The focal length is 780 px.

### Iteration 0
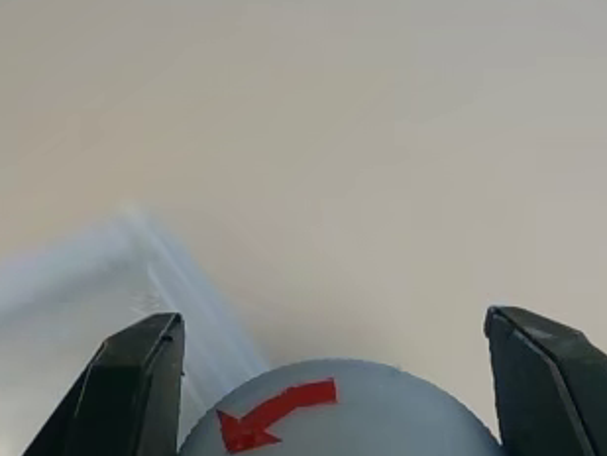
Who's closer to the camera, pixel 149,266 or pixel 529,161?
pixel 149,266
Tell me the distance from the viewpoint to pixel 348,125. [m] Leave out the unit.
0.357

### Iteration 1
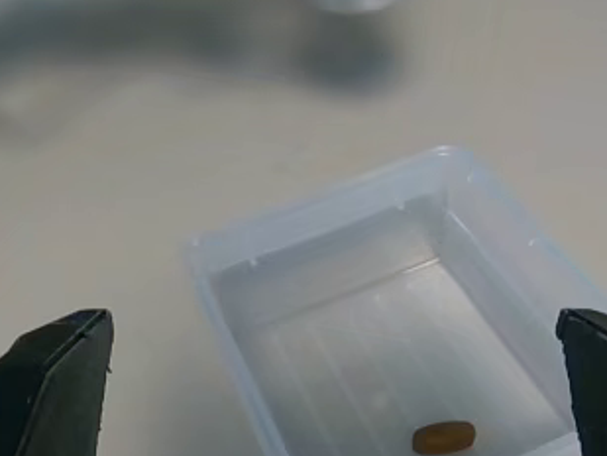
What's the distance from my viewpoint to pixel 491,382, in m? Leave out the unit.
0.262
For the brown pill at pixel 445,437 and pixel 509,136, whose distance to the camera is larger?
pixel 509,136
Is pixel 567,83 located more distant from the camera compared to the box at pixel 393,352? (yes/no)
Yes

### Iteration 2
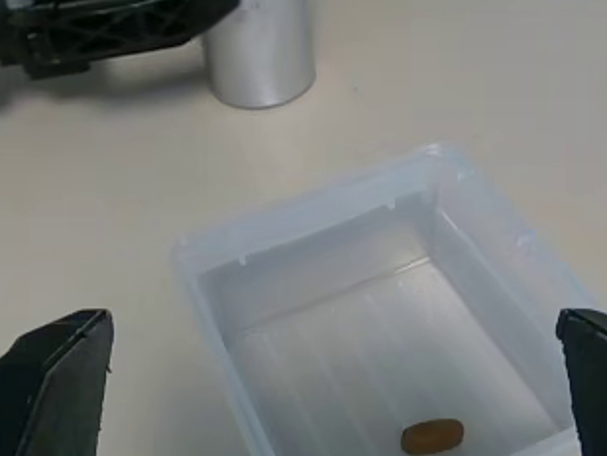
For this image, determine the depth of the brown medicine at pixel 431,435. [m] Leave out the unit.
0.242
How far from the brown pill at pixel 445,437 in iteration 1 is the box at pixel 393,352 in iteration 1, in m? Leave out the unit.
0.042
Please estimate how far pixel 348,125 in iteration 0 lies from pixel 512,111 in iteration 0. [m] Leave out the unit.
0.076
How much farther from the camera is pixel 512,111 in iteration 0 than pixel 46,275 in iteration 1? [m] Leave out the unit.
0.049
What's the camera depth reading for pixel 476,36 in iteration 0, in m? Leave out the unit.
0.410
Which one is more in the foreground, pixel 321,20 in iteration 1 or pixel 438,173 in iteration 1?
pixel 438,173 in iteration 1
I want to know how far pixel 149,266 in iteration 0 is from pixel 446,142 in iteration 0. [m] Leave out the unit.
0.143
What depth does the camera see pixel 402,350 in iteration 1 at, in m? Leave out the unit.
0.276
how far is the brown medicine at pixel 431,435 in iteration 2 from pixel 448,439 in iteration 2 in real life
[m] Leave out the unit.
0.006
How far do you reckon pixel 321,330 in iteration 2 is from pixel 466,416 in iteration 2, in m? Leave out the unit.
0.061
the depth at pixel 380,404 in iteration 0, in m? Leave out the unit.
0.108
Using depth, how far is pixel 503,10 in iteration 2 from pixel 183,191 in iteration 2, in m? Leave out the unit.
0.206
